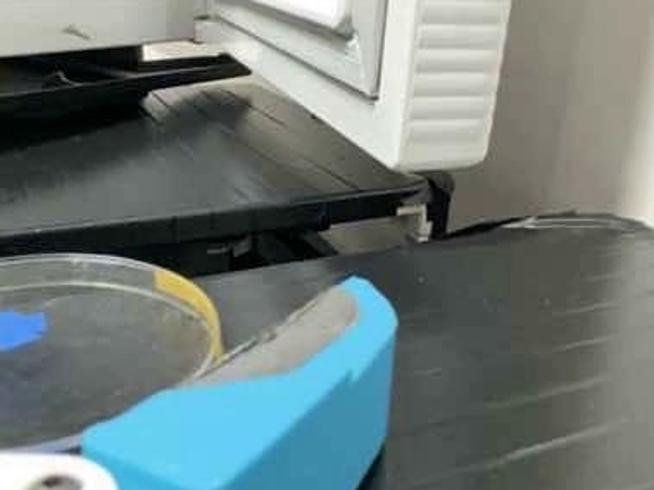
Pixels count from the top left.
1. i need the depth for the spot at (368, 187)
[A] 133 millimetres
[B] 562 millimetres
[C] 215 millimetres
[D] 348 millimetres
[D]
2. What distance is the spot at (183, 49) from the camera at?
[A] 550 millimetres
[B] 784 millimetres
[A]
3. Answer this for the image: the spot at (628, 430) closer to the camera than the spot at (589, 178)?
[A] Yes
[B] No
[A]
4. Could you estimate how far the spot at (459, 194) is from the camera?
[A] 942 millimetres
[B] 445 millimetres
[B]
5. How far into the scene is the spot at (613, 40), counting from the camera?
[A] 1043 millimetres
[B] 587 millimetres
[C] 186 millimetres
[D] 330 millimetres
[D]
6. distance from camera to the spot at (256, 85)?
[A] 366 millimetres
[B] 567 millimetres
[B]
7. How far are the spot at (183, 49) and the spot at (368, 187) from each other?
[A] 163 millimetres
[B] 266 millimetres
[B]
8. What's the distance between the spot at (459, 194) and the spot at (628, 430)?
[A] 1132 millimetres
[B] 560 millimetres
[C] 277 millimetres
[C]
